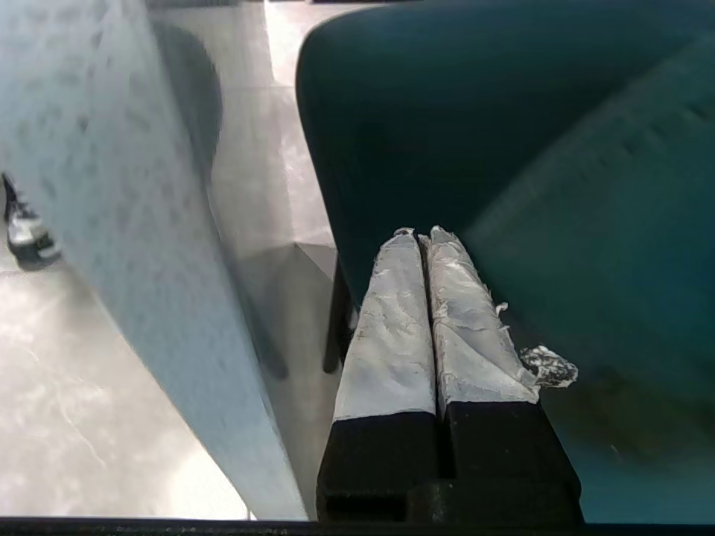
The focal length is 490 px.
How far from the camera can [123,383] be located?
0.834 m

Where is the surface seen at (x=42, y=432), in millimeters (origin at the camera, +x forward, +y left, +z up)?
(777, 500, -261)

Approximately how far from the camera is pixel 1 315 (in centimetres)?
90.8

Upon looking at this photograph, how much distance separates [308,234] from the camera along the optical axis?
1.047m

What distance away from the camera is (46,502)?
0.713 meters

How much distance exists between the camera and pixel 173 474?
744 millimetres

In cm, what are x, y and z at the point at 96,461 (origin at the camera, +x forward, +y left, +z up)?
(75.1, 40.2, -30.0)

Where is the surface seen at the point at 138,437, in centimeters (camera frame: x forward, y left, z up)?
(77.7, 34.9, -27.1)

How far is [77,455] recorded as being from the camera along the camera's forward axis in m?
0.755

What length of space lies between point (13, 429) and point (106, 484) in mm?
188

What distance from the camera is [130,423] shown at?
0.789 metres

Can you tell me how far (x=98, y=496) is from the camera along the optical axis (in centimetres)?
72.0

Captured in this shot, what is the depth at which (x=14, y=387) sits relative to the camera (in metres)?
0.823
